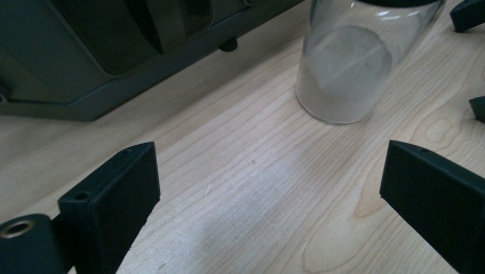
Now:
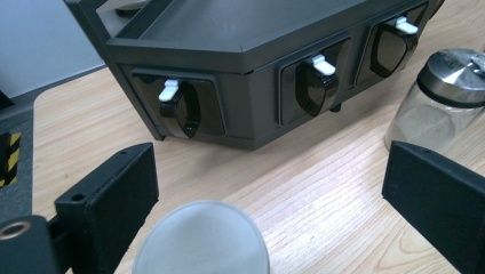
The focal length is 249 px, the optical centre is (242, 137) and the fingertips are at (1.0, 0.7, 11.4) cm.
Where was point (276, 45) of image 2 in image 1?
out of view
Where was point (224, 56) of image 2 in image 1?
out of view
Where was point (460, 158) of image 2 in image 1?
[399, 107]
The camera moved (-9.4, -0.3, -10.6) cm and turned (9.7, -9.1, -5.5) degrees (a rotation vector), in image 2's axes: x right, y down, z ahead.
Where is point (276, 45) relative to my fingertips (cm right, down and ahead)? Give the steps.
Same point in image 1: out of view, so can't triangulate
Estimated depth ≈ 20.3 cm
Right of the camera = (x - centre x) × depth / focal length = (276 - 242) × 20.3 / 249 = 2.8 cm
Down from the camera = (y - centre y) × depth / focal length = (45 - 137) × 20.3 / 249 = -7.5 cm
Offset = (right, down, depth) - fingertips = (2.8, -7.5, 20.3) - (1.0, 0.7, 11.4) = (1.8, -8.2, 8.9) cm
Between the fingers? no
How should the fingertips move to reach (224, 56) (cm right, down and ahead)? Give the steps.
Same point in image 1: out of view, so can't triangulate
Estimated depth ≈ 19.8 cm
Right of the camera = (x - centre x) × depth / focal length = (224 - 242) × 19.8 / 249 = -1.4 cm
Down from the camera = (y - centre y) × depth / focal length = (56 - 137) × 19.8 / 249 = -6.4 cm
Offset = (right, down, depth) - fingertips = (-1.4, -6.4, 19.8) - (1.0, 0.7, 11.4) = (-2.4, -7.1, 8.4) cm
Between the fingers? no
